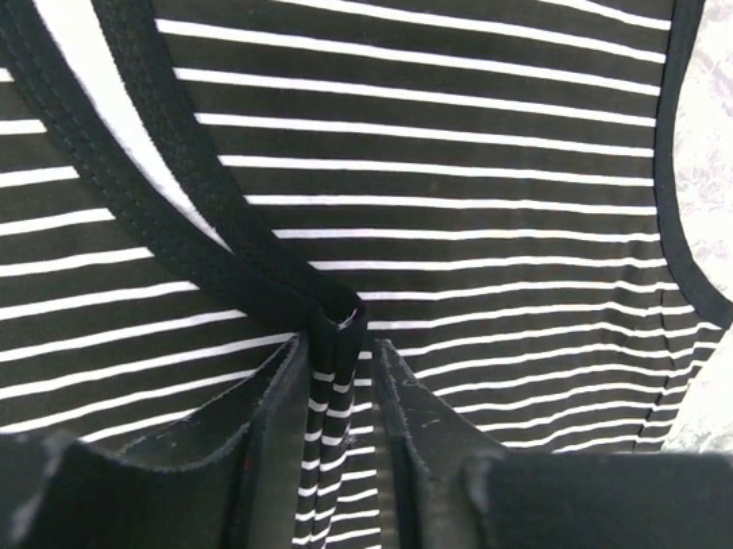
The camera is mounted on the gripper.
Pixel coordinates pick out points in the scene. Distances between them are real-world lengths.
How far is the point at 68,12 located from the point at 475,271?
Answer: 12.9 centimeters
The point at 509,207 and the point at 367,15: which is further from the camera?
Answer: the point at 509,207
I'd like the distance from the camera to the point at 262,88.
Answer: 13.0 centimeters
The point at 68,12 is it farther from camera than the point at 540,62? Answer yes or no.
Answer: no
